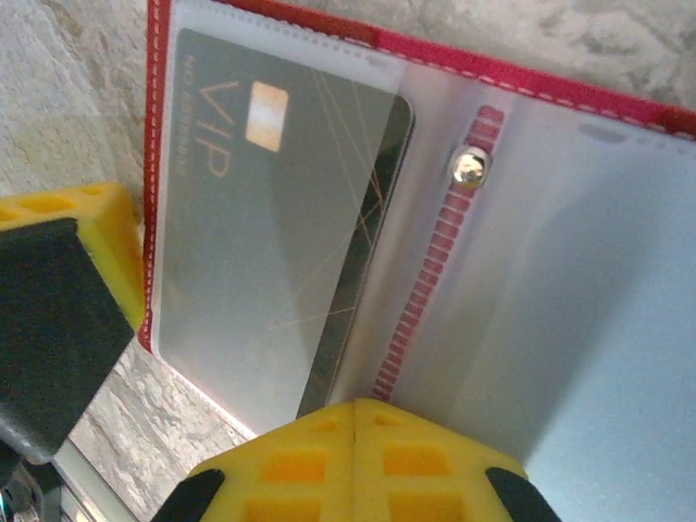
The point at (454,422) appears at a camera distance of 8.4 centimeters.
The point at (430,245) appears at a camera distance of 7.7 centimeters.
The point at (275,452) appears at a camera distance of 7.1 centimeters.
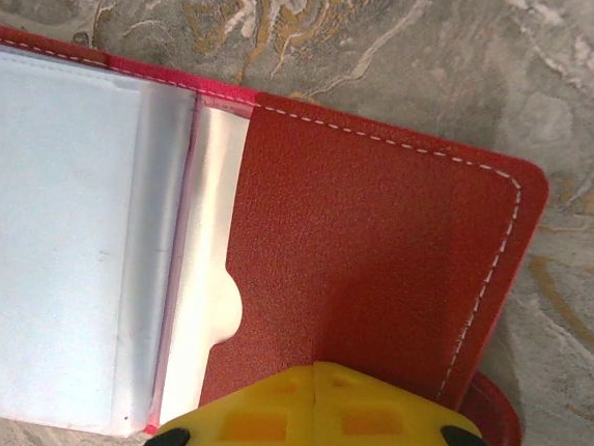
The point at (253,227) appears at a camera distance of 9.0 centimeters.
The point at (326,1) appears at a camera distance of 8.2 centimeters.
The point at (315,50) appears at a camera distance of 8.5 centimeters.
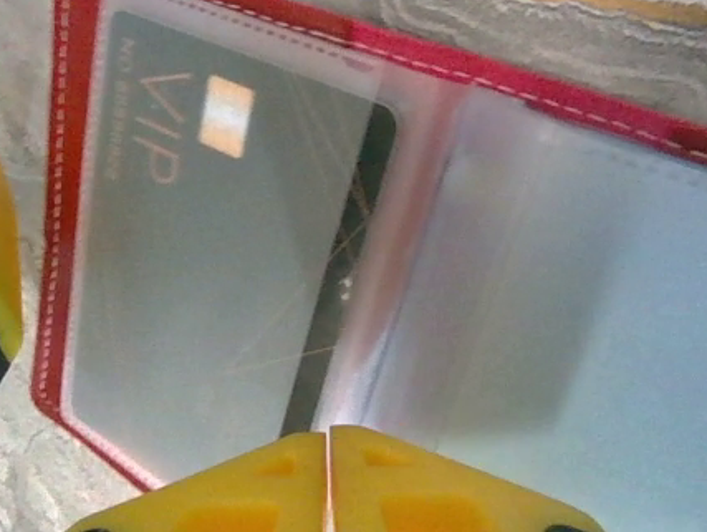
The point at (312,140) appears at a camera distance of 9.8 centimeters.
The point at (14,106) appears at a camera distance of 13.3 centimeters.
The point at (676,512) appears at a camera distance of 9.0 centimeters.
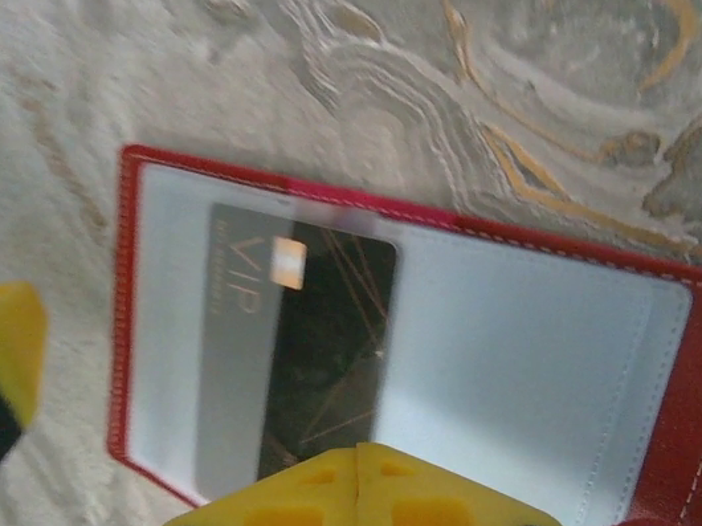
The point at (327,402) appears at a camera distance of 13.2 centimeters.
The point at (154,293) appears at a camera distance of 16.1 centimeters.
The point at (494,517) appears at a camera distance of 6.5 centimeters.
